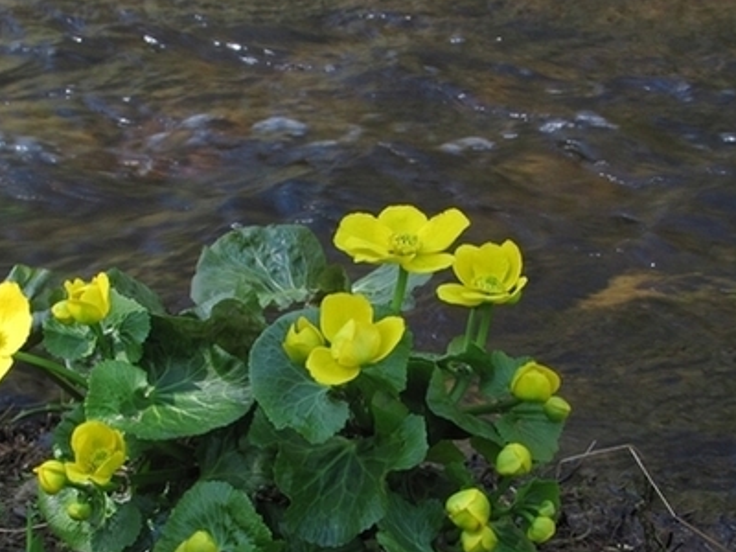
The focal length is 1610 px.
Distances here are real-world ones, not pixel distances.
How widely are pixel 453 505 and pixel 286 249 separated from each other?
516 millimetres

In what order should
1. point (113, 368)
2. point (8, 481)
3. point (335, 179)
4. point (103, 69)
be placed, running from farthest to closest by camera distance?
point (103, 69) → point (335, 179) → point (8, 481) → point (113, 368)

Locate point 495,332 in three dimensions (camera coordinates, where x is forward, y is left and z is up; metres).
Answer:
(3.81, -0.30, -0.13)

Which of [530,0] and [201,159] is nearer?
[201,159]

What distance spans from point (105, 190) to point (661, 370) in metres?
1.84

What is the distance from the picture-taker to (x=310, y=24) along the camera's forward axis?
6014 mm

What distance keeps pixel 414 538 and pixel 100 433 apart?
0.45 m

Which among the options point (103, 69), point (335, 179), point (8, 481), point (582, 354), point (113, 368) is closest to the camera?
point (113, 368)

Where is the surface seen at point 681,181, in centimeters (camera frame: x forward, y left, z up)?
(468, -90, 27)

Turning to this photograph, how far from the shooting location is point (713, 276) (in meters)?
4.09

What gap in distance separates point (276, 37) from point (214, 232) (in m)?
1.71

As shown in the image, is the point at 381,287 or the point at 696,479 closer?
the point at 381,287

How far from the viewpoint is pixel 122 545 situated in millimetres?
2207

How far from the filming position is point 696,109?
5.20m

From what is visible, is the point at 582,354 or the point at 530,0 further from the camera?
the point at 530,0

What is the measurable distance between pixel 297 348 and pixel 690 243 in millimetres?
2415

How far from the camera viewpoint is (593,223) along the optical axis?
441cm

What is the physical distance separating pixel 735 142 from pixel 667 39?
980mm

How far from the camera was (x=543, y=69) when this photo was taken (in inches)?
220

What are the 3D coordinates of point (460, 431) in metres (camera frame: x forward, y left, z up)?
(2.29, -0.13, -0.22)

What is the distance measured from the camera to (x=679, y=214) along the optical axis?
4.45 metres

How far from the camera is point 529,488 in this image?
221cm

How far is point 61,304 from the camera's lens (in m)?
2.19
